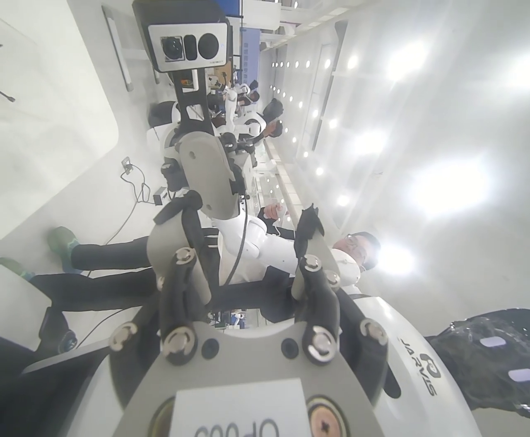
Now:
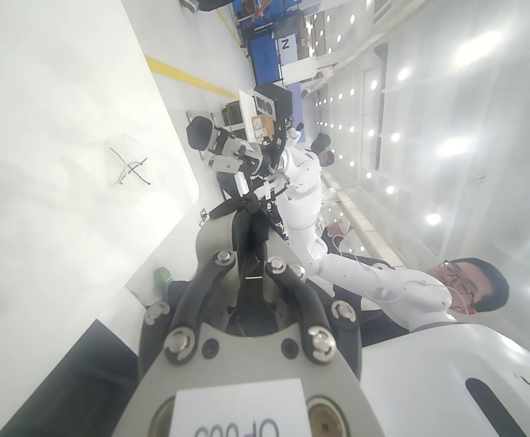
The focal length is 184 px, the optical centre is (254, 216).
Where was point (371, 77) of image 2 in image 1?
[326, 54]
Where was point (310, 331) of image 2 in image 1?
on the gripper
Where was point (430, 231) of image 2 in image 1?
[338, 209]
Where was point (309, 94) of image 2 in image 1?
[267, 50]
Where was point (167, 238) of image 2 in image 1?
[69, 190]
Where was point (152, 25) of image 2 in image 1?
out of view
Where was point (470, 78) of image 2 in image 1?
[395, 87]
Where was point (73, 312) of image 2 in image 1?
out of view
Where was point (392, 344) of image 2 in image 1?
hidden
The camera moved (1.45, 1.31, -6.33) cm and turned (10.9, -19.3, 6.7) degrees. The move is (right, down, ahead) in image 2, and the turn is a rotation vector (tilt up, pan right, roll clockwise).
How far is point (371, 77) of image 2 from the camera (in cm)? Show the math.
Match in image 1: (326, 54)
Lens distortion: small
Without the rotation = (326, 54) rotated by (-10.9, 19.3, -6.7) degrees = (373, 76)
Shift in x = 373 - 371 = 2 px, too small to triangulate
Depth ~ 515.8 cm
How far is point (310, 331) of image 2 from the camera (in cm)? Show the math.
Match in image 1: it moves with the camera, so can't triangulate
Depth ~ 6.3 cm
